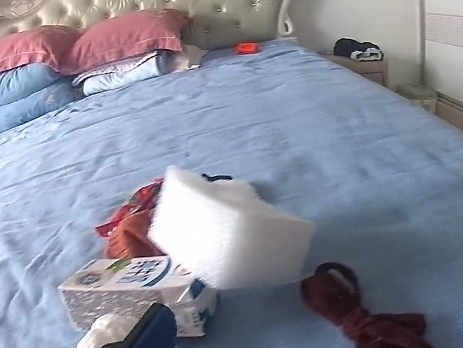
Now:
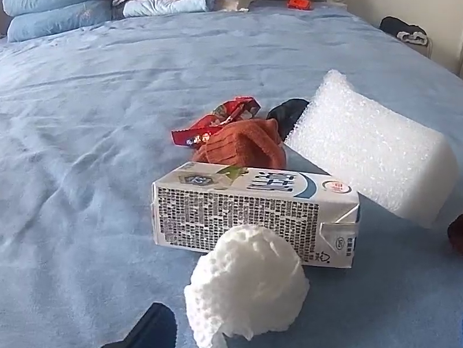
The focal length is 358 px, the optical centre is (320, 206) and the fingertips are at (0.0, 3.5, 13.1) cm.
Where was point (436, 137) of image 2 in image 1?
[236, 216]
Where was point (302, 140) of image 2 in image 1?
[156, 233]
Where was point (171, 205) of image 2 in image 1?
[72, 302]
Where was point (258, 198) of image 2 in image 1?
[120, 290]
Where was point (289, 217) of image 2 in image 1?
[144, 302]
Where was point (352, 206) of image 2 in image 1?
[185, 288]
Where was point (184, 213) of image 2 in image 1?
[81, 306]
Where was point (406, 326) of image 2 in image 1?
out of view
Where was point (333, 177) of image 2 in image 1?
[181, 260]
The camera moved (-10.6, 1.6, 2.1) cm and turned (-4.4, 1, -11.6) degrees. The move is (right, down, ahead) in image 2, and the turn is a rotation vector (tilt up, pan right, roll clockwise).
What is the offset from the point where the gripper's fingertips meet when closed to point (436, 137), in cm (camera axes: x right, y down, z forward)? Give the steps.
Same point in image 1: (236, 216)
Lens distortion: small
Without the rotation = (236, 216) rotated by (4.4, -1, 11.6) degrees = (232, 171)
Disparity in x = 232 - 436 = -204 px
Pixels from centre = 232 - 320 = -88 px
Depth = (focal length * move right - pixels from centre * move ahead) / disparity = (358 * (-10.6) - (-88) * 2.1) / (-204) = (-3794.8 - (-184.8)) / (-204) = -3610 / (-204) = 17.7 cm
Right of the camera: about 6.0 cm
Down from the camera: about -3.6 cm
Offset = (right, down, depth) - fingertips = (6.0, -3.6, 17.7) - (0.0, 3.5, 13.1) = (6.0, -7.1, 4.6) cm
If I closed now, would that point be between the fingertips? no
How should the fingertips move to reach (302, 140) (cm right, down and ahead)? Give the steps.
Same point in image 1: (156, 233)
Lens distortion: too large to triangulate
Depth: about 20.3 cm
Right of the camera = (x - centre x) * depth / focal length = (302 - 320) * 20.3 / 358 = -1.0 cm
Down from the camera = (y - centre y) * depth / focal length = (140 - 206) * 20.3 / 358 = -3.7 cm
Offset = (right, down, depth) - fingertips = (-1.0, -3.7, 20.3) - (0.0, 3.5, 13.1) = (-1.0, -7.2, 7.2) cm
If I closed now, would that point be between the fingertips? no
